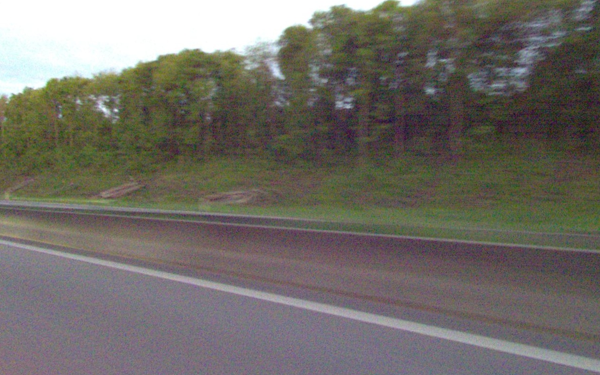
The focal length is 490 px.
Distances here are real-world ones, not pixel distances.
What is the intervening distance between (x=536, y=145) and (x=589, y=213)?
3502 centimetres

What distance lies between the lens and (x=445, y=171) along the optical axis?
5812 cm

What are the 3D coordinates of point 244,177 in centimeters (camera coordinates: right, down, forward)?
(-881, -160, 7936)

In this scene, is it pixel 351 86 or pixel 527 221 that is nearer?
pixel 527 221

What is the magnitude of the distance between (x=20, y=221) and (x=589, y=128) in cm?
5878

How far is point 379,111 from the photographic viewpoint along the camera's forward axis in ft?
215

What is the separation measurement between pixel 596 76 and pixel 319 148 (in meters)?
38.1

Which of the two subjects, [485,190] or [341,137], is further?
[341,137]

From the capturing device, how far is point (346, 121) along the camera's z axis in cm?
7312

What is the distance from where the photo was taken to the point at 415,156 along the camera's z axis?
67.4 metres

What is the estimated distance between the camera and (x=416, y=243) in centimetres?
596

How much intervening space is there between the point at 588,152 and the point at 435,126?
17.6m

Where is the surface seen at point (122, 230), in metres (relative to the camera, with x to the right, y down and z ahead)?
(-3.81, 0.90, 10.71)

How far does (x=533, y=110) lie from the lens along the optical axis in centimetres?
6730

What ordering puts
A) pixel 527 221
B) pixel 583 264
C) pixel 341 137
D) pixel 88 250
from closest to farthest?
pixel 583 264 → pixel 88 250 → pixel 527 221 → pixel 341 137

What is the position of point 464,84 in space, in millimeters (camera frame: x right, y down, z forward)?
(20840, -12727, 61588)

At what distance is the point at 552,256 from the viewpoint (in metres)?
4.95

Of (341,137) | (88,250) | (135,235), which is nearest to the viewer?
(135,235)

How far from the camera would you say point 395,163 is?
66434mm

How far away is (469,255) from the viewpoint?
5.49 m

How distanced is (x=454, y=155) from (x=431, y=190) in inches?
360

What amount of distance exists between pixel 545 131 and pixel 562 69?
8.44 m

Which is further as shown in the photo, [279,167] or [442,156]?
[279,167]
